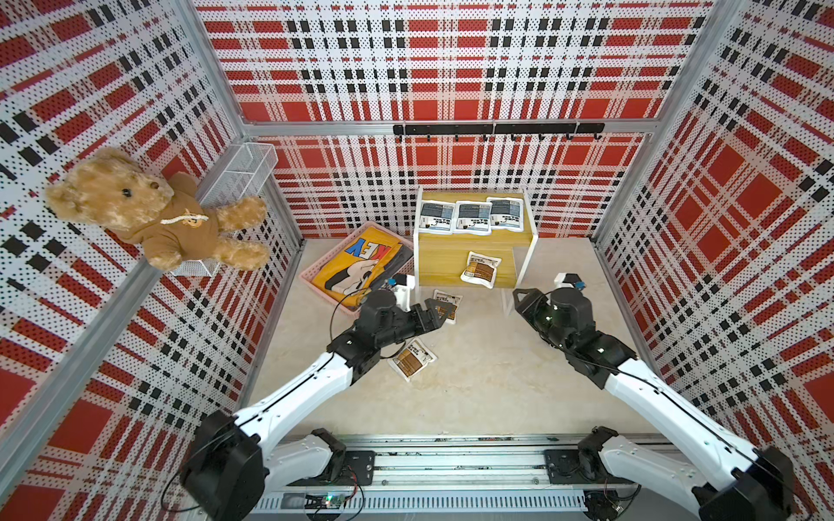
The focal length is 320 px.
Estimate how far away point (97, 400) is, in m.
0.53
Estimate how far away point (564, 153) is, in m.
1.02
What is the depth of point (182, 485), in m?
0.42
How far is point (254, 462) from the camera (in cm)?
39.4
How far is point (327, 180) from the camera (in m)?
1.08
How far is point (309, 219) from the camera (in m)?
1.22
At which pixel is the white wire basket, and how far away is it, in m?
(246, 168), 0.900 m
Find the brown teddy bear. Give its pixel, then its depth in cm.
(110, 187), 49.1 cm
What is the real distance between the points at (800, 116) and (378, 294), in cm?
84.9
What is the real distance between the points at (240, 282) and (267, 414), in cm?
60.5
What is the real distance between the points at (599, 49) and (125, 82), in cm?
101.7
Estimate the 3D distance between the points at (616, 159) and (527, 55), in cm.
46.2
